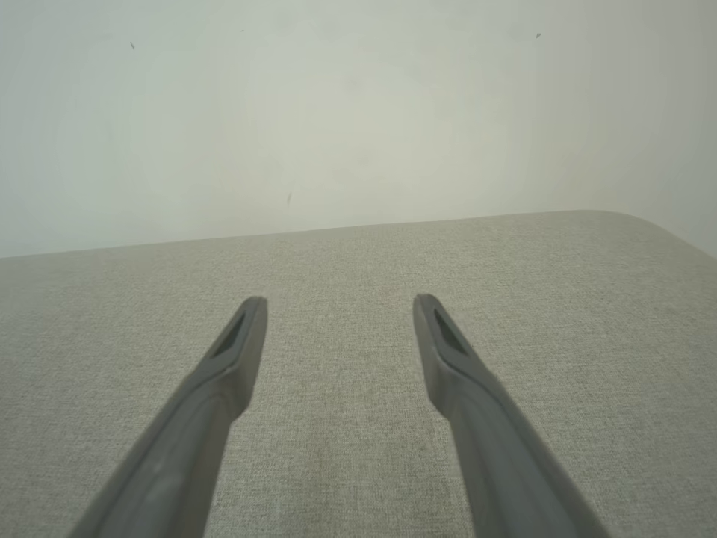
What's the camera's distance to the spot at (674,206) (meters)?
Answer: 0.638 meters from the camera.
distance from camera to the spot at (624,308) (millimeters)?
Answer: 281 millimeters, roughly.
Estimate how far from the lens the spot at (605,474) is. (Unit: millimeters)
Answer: Around 172 millimeters.
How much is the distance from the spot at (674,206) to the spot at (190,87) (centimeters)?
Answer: I get 83.0 centimeters.
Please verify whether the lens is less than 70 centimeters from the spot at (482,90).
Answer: yes
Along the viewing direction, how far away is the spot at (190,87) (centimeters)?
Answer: Depth: 57.6 centimeters.
